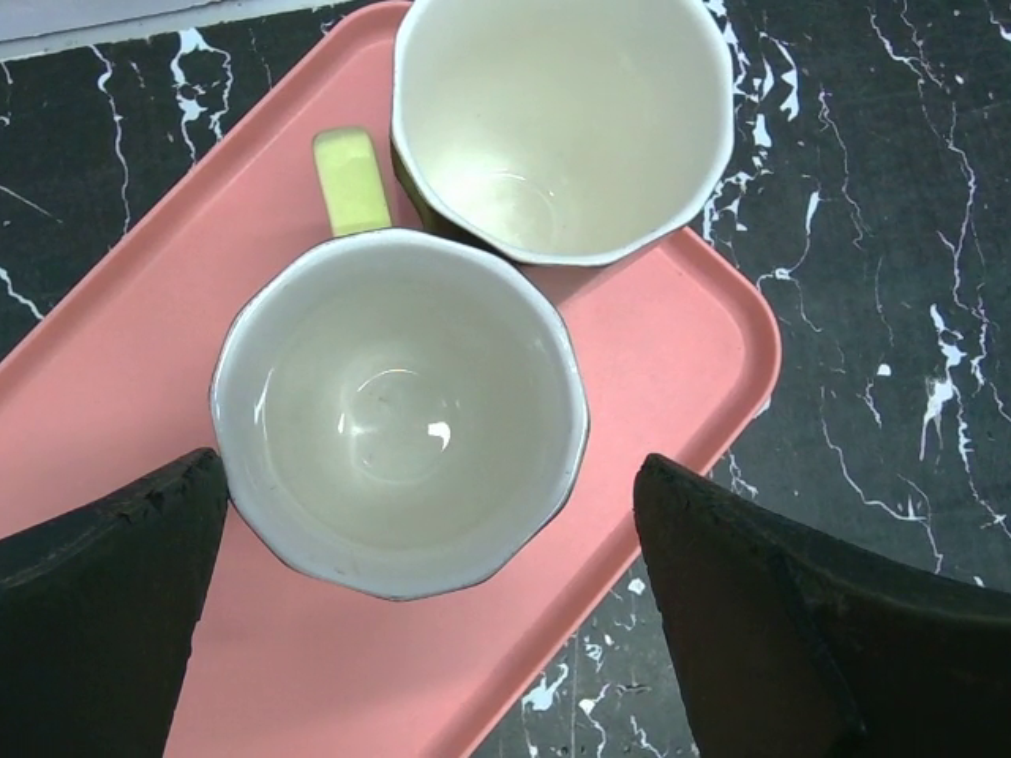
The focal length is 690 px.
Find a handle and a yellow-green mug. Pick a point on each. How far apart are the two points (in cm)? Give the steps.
Handle: pixel (354, 182), depth ≈ 16.7 cm
Yellow-green mug: pixel (402, 414), depth ≈ 15.3 cm
Gap in the image plane ≈ 5.8 cm
Depth gap = 16.7 - 15.3 = 1.4 cm
Distance = √(gap in the image plane² + depth gap²) = √(5.8² + 1.4²) = 6.0 cm
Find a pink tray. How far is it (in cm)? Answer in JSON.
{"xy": [67, 427], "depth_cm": 25.4}
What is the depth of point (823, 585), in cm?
7.9
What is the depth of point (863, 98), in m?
0.288
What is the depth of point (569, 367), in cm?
15.2
